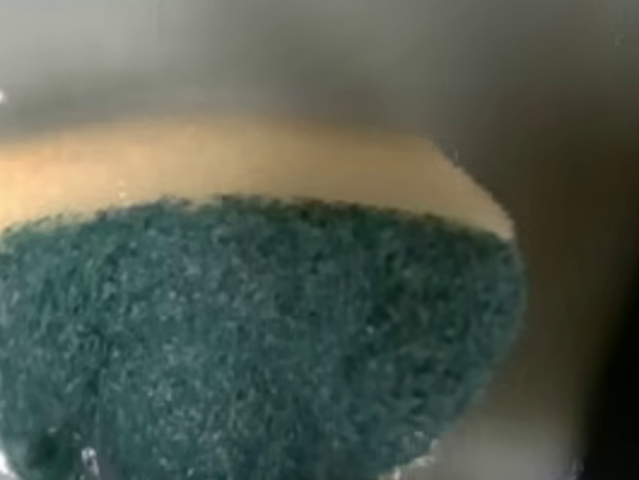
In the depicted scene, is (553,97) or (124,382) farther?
(553,97)

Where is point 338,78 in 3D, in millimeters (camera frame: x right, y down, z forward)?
(2, -19, 92)

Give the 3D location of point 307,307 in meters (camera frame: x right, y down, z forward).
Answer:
(-0.001, 0.006, 0.071)

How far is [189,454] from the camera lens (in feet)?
0.242

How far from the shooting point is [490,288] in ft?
0.248

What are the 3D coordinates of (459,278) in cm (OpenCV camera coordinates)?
(1.2, 0.3, 7.4)

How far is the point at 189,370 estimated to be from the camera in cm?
7.1

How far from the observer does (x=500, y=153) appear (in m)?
0.098

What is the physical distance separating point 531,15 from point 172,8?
1.64 inches

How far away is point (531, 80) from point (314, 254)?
4.2 centimetres

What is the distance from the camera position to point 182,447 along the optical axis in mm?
74

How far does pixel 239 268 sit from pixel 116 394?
0.017 meters

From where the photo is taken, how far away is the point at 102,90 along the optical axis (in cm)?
8.7

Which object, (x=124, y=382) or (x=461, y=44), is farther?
(x=461, y=44)

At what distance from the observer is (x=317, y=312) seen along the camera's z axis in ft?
0.233

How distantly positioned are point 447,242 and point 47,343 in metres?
0.037

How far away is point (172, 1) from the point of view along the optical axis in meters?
0.085

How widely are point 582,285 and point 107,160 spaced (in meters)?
0.064

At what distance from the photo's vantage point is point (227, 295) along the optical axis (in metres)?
0.069

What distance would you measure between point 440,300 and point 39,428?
0.128ft

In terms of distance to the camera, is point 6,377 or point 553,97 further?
point 553,97
